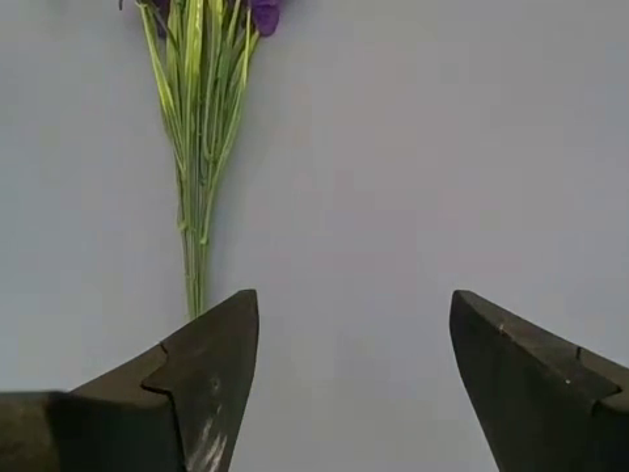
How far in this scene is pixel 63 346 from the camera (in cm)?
22.2

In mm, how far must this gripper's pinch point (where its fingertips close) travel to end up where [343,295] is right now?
102

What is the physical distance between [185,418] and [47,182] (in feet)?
0.733

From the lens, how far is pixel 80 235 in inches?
9.04

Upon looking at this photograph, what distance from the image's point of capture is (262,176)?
22.4 cm

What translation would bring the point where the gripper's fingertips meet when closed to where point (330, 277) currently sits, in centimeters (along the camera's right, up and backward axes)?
(-0.3, -0.2, -10.3)

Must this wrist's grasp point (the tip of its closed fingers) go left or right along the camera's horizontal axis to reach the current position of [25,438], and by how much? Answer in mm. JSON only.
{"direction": "left", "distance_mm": 35}

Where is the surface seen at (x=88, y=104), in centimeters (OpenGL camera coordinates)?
(-12.7, 7.4, -23.9)

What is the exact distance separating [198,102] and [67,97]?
0.086m

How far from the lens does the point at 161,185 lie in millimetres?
228

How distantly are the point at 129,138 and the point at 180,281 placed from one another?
8.5 centimetres

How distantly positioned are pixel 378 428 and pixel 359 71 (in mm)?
180

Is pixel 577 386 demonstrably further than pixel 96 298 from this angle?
No

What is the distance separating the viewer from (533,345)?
7.4 cm

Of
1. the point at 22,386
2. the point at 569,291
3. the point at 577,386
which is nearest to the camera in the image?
the point at 577,386

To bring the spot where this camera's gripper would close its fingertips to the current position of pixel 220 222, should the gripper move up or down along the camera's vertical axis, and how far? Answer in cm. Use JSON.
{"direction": "up", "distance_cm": 2.6}

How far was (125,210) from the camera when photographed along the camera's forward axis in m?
0.229

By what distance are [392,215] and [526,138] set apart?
0.254ft

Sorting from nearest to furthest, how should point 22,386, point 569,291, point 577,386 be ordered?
point 577,386 < point 569,291 < point 22,386

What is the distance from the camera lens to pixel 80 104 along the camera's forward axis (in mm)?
240

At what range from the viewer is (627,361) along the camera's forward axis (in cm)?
19.2

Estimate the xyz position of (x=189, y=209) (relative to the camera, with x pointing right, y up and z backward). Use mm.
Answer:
(-64, 14, -218)

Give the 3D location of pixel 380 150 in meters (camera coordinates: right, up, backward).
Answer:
(0.034, 0.044, -0.219)

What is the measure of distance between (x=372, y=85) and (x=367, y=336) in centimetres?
12.9

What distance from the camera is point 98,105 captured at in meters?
0.238

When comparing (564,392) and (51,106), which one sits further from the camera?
(51,106)
